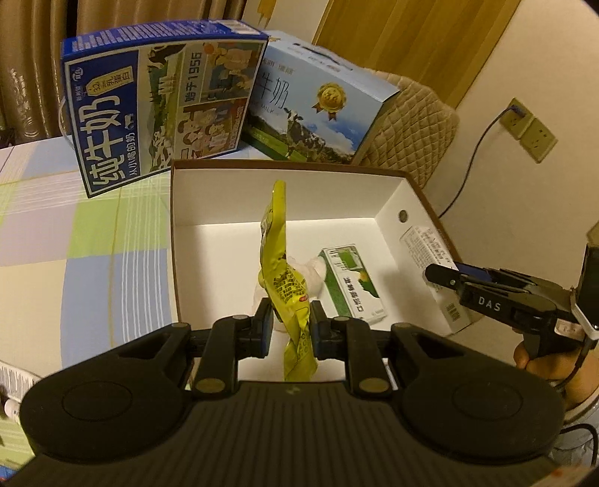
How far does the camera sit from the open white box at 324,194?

0.396 metres.

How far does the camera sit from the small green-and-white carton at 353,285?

0.359 metres.

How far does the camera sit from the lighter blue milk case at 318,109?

0.400 metres.

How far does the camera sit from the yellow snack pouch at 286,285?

0.138 metres.

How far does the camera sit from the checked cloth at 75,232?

0.302 metres.

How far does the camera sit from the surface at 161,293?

0.305 metres.

